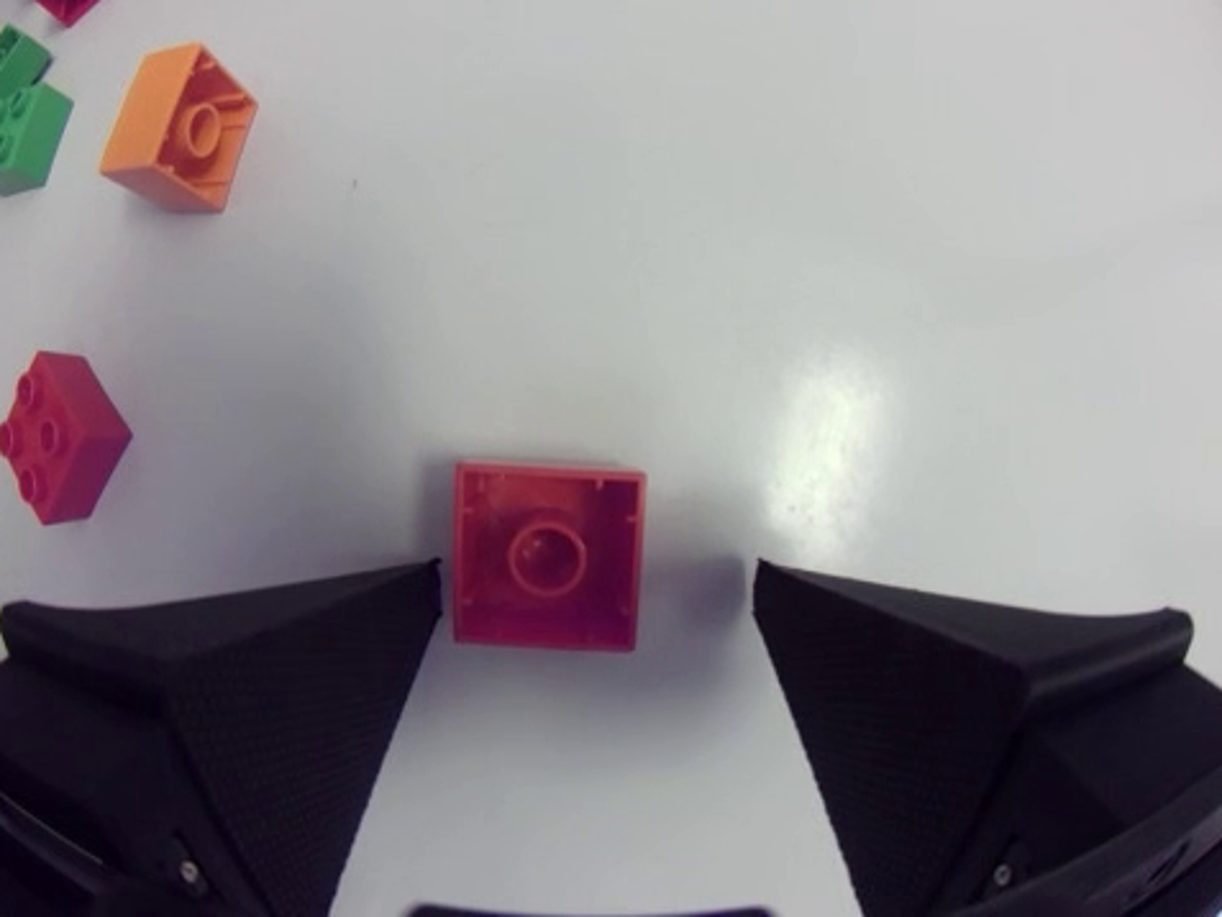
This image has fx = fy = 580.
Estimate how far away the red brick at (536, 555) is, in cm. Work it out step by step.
True size ~ 3.5 cm
Opposite edges: (451, 551), (641, 561)
Size in the image = sqrt((641 - 451)**2 + (561 - 551)**2) = 190 px
Distance from the camera = focal length * true size / size in the image = 580 * 3.5 / 190 = 10.7 cm
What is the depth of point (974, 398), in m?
0.125
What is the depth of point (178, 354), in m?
0.113
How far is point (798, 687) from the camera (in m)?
0.087
